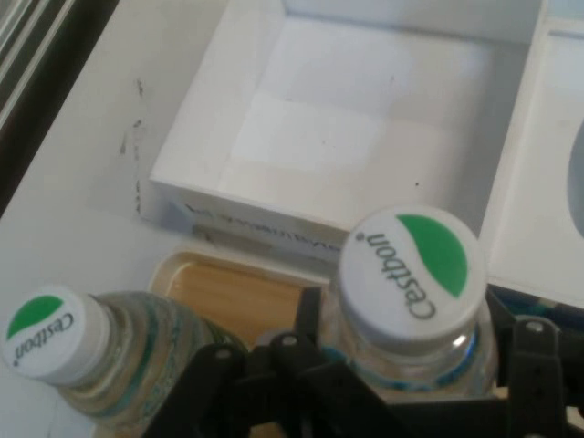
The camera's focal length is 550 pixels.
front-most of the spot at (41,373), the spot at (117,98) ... spot at (41,373)
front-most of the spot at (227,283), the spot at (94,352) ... spot at (94,352)
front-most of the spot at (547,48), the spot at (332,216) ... spot at (547,48)
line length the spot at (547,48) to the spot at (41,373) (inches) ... 11.8
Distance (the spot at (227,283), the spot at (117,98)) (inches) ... 7.8
